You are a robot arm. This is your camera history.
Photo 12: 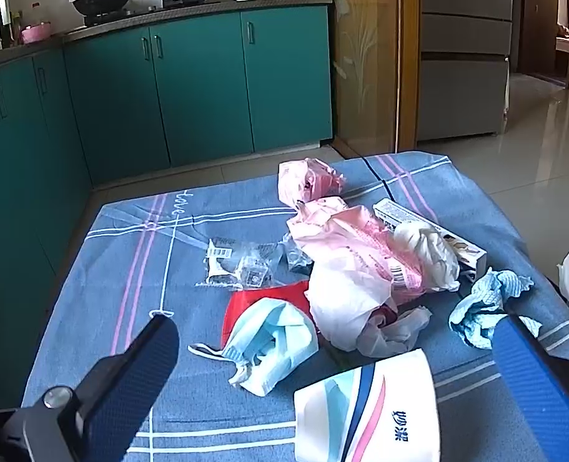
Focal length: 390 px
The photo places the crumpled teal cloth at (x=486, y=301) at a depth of 0.276m.
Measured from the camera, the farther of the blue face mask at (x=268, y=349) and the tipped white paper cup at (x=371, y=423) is the blue face mask.
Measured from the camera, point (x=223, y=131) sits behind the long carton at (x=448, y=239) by 1.477m.
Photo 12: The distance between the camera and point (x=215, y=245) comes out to 0.387m.
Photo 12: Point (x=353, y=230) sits 0.297m from the camera.
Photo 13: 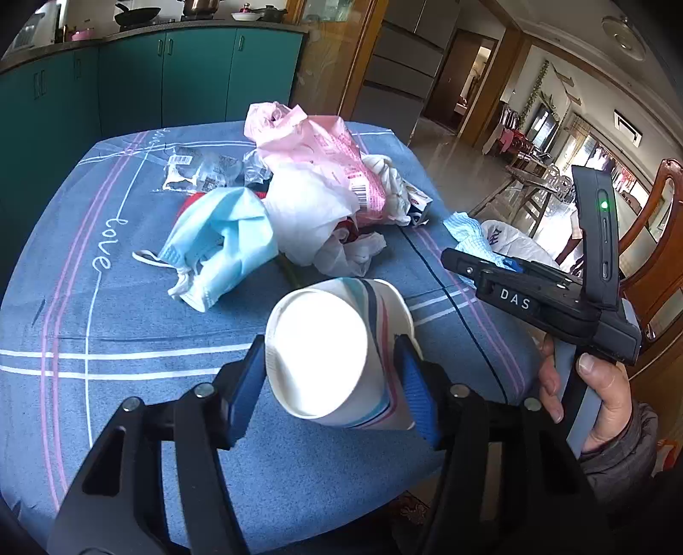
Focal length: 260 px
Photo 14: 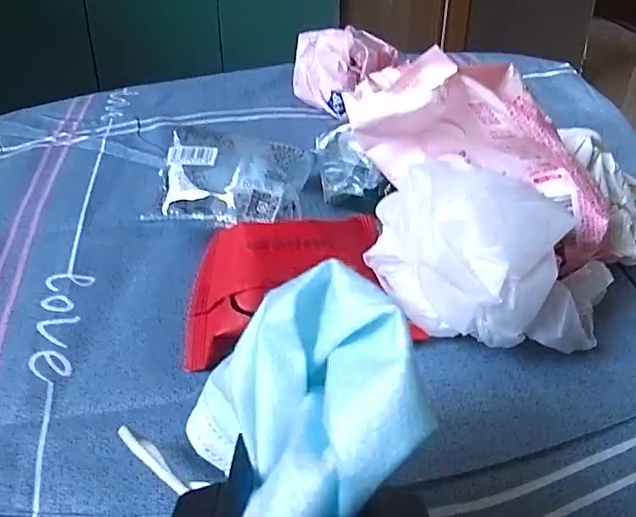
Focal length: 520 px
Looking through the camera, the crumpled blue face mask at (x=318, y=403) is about 0.092m away.
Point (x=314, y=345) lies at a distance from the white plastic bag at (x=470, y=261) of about 0.082m.
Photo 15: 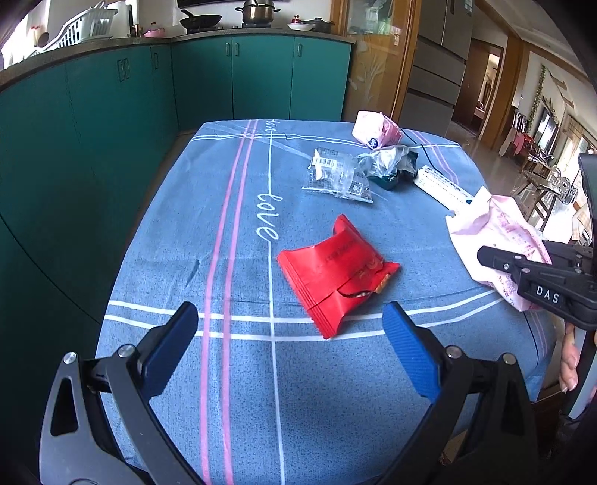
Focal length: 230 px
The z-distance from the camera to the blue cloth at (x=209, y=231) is 0.204m.
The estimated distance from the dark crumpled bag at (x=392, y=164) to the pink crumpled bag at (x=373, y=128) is 0.110m.
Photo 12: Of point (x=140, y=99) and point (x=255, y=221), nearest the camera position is point (x=255, y=221).
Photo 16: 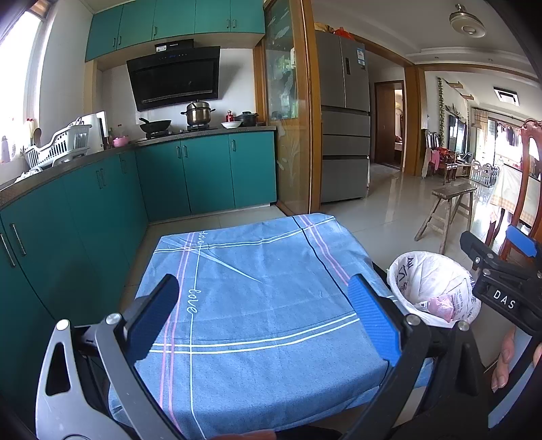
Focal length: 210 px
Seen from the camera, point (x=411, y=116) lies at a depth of 3.091m.
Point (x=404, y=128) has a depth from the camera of 3.382m.
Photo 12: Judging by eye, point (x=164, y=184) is 1.807m from the camera.
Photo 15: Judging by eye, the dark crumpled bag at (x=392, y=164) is 0.255m from the camera.
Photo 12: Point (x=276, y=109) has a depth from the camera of 1.840m.
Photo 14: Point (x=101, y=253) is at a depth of 0.248m.
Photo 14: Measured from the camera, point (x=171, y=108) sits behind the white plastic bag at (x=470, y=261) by 0.229m.
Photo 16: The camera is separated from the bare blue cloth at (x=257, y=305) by 0.361m.
